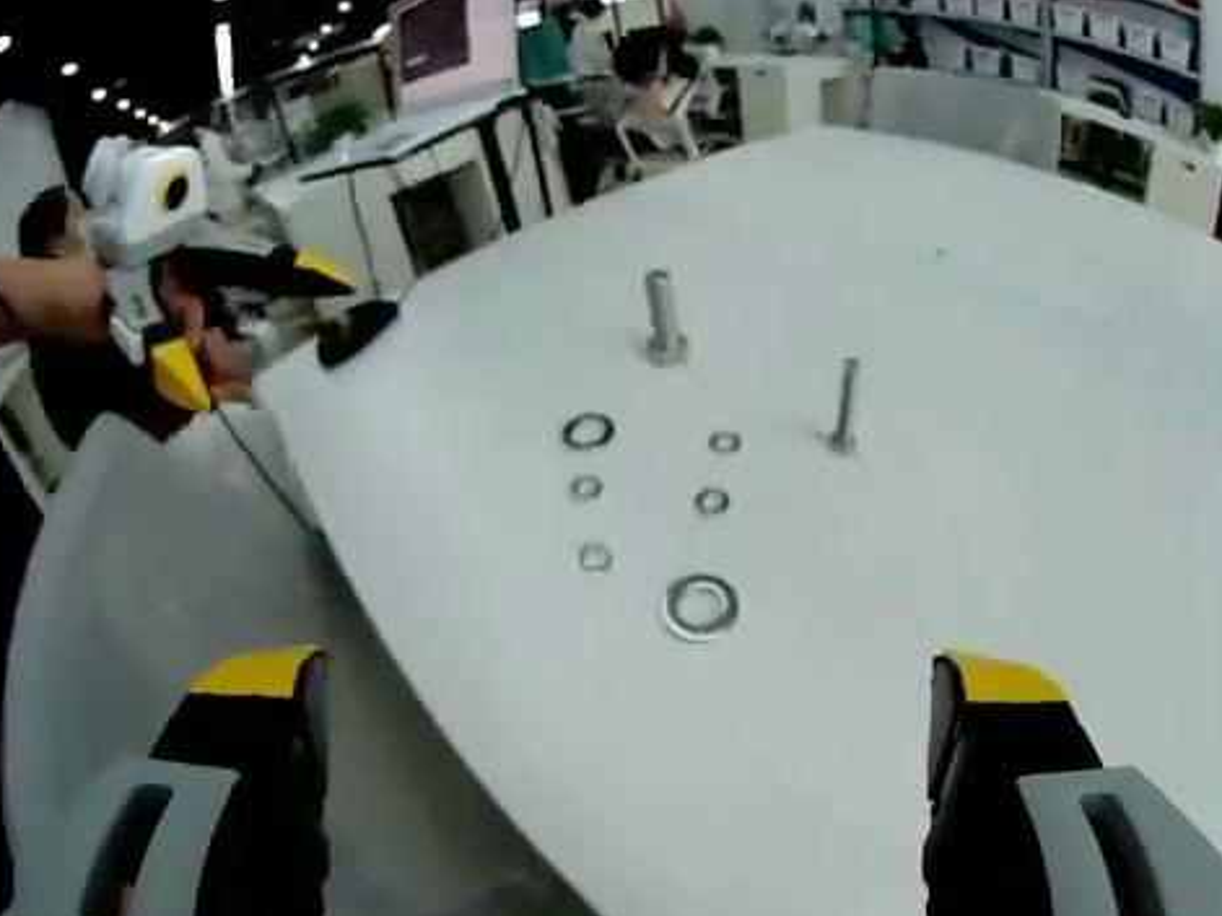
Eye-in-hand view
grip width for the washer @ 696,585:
1.3 in
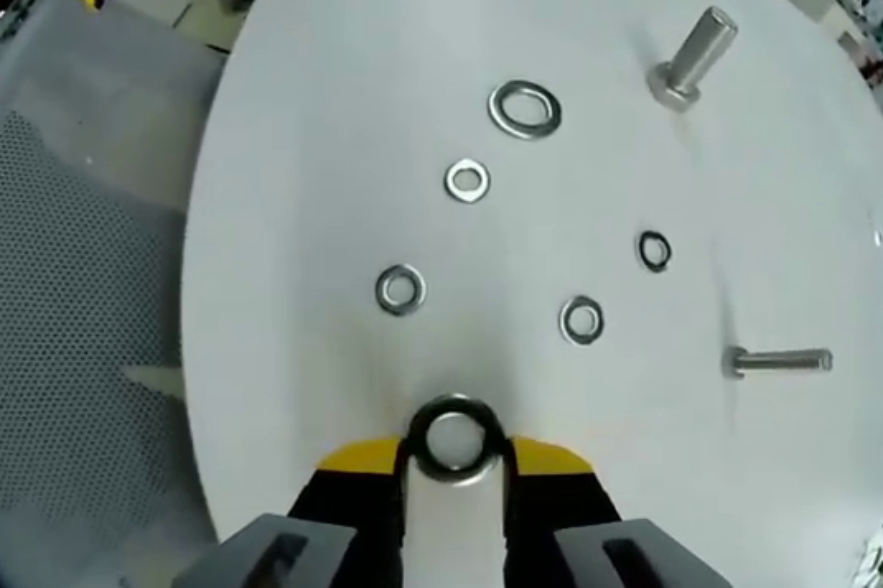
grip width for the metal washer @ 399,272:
0.7 in
